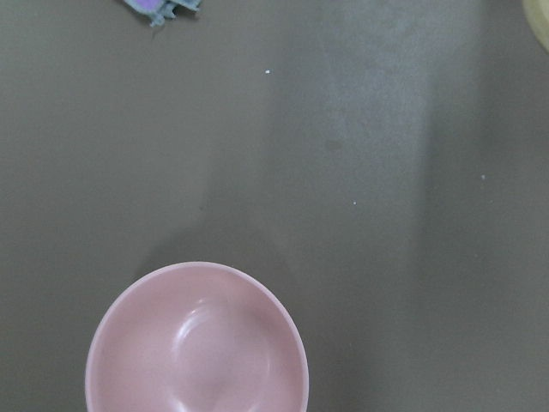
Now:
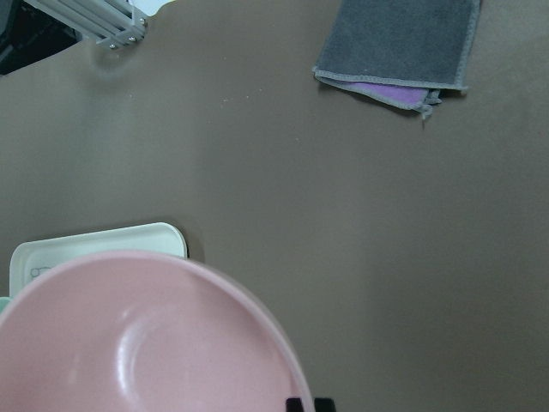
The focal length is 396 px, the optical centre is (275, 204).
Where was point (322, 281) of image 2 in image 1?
[8, 166]
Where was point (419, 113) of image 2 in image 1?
[151, 21]
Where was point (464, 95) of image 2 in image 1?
[197, 18]
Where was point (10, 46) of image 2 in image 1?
out of view
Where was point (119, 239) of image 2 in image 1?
out of view
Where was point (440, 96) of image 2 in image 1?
[174, 11]
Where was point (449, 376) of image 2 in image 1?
[93, 279]
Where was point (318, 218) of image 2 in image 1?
[26, 100]
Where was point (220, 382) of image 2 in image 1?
out of view
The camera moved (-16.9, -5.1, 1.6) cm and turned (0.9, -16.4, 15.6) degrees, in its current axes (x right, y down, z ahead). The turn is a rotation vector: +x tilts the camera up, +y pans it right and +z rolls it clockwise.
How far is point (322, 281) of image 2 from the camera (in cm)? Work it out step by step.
Match in image 1: (8, 166)
Lens distortion: small
With the camera's turn undone = (8, 166) rotated by (-0.9, 16.4, -15.6) degrees = (149, 226)
Disparity in x = 149 - 322 = -173 px
Pixels from centre = 149 - 275 = -126 px
Depth = (focal length * move right - pixels from centre * move ahead) / disparity = (396 * (-16.9) - (-126) * 1.6) / (-173) = (-6692.4 - (-201.6)) / (-173) = -6490.8 / (-173) = 37.5 cm
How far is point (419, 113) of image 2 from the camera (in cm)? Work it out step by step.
Match in image 1: (151, 21)
Lens distortion: small
With the camera's turn undone = (151, 21) rotated by (-0.9, 16.4, -15.6) degrees = (227, 62)
Disparity in x = 227 - 419 = -192 px
Pixels from centre = 227 - 275 = -48 px
Depth = (focal length * move right - pixels from centre * move ahead) / disparity = (396 * (-16.9) - (-48) * 1.6) / (-192) = (-6692.4 - (-76.8)) / (-192) = -6615.6 / (-192) = 34.5 cm
